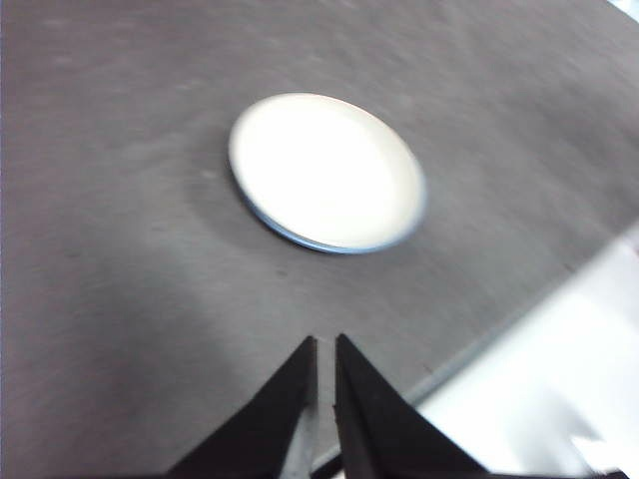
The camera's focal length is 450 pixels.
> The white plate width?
Approximately 21.4 centimetres
